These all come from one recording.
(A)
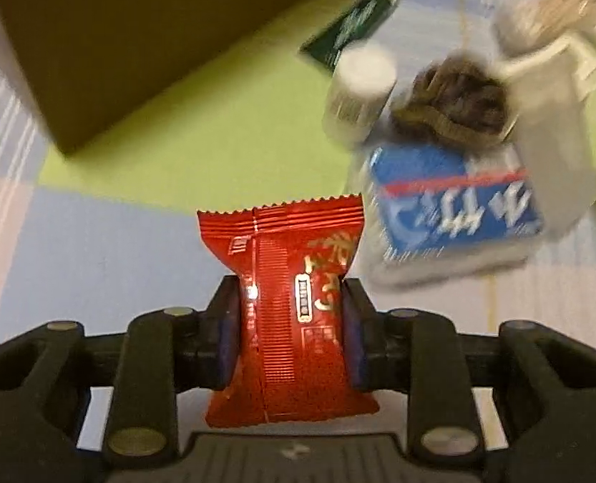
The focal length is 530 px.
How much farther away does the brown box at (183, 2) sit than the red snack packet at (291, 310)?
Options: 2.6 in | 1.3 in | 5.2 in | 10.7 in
2.6 in
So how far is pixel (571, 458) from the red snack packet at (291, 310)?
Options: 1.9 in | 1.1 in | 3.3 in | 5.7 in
3.3 in
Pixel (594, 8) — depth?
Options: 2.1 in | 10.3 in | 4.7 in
10.3 in
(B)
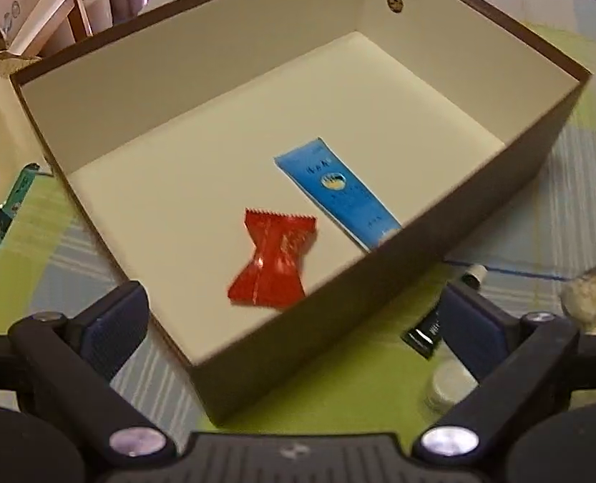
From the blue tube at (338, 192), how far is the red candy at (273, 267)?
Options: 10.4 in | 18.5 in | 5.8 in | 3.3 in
3.3 in
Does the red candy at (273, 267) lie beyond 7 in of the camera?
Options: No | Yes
Yes
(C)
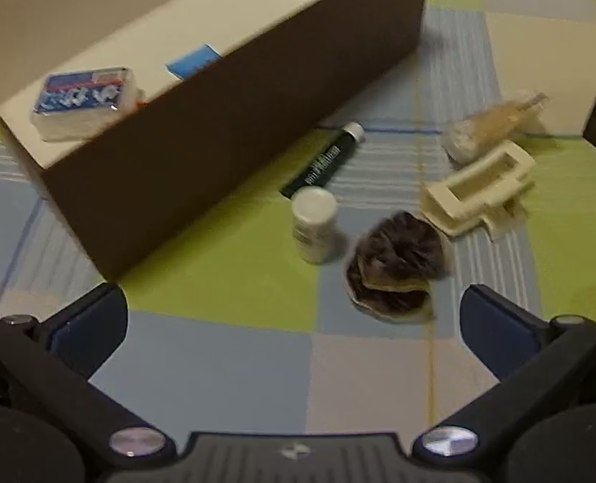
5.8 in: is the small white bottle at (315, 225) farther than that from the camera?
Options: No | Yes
Yes
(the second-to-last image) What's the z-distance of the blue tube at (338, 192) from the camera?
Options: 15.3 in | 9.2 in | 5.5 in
15.3 in
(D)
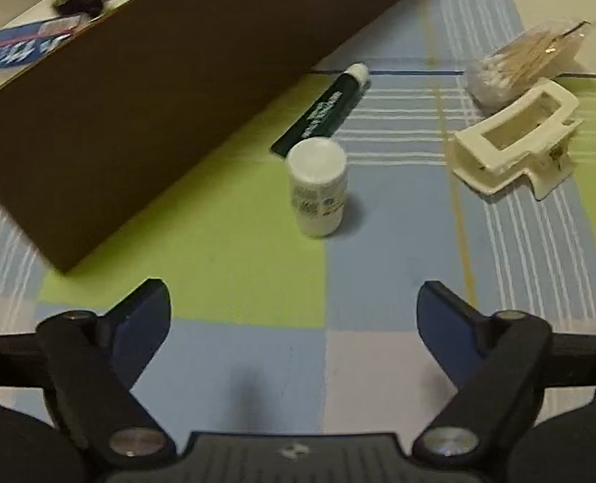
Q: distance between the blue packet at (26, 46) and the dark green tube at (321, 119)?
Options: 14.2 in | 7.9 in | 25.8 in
7.9 in
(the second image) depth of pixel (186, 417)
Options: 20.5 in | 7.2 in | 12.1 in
12.1 in
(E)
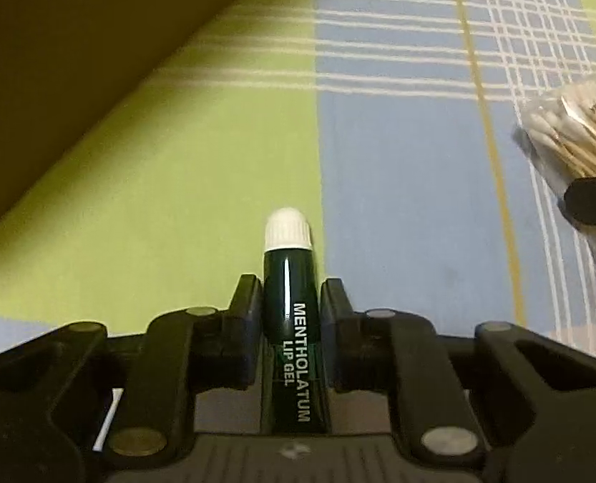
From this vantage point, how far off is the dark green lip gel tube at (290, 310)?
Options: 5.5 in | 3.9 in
5.5 in
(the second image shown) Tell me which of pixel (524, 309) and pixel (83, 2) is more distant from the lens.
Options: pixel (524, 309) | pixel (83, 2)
pixel (83, 2)
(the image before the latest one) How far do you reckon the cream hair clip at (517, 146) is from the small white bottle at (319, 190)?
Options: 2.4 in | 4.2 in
4.2 in
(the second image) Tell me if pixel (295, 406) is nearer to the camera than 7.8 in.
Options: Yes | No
No
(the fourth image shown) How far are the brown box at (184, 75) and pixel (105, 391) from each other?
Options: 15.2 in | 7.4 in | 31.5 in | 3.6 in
7.4 in
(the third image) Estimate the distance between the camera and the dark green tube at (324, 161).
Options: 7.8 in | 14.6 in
14.6 in
